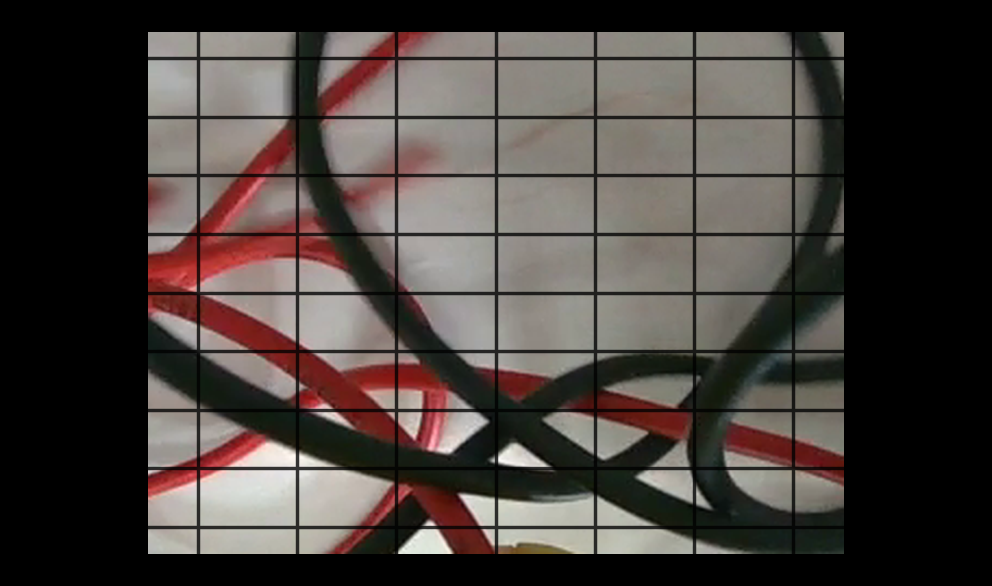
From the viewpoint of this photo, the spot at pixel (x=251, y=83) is 111 mm away.
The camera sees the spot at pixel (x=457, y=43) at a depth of 105 mm.
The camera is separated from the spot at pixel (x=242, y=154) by 114 mm.
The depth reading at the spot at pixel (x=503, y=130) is 108 mm.
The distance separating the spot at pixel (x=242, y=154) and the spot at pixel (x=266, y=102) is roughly 8 mm.
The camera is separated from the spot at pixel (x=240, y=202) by 113 mm.
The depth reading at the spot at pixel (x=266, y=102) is 112 mm.
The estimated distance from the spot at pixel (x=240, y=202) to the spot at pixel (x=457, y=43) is 35 mm.
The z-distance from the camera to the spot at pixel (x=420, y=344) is 106 mm.
